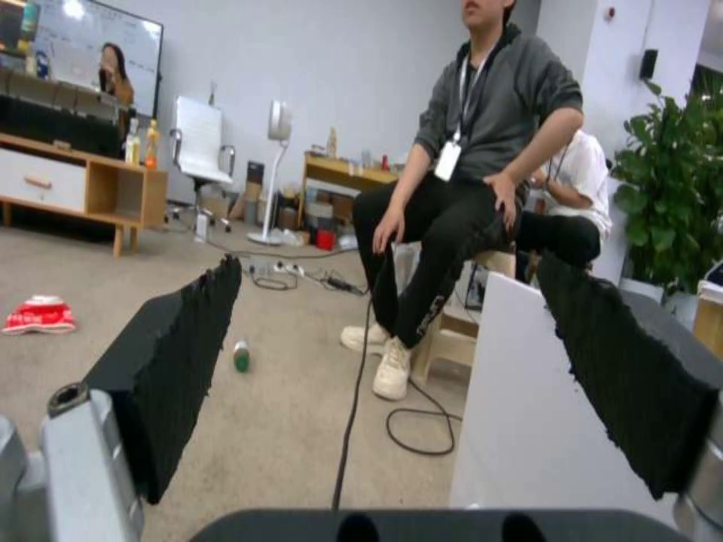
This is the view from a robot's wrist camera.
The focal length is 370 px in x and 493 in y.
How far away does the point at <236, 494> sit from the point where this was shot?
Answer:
0.72 metres
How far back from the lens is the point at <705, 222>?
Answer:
3.21 metres
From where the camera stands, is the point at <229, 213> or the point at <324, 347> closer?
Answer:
the point at <324, 347>
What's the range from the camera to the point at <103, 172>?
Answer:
2.07 metres
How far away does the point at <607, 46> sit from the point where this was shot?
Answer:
3.60 metres
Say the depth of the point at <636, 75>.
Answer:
3.70 metres
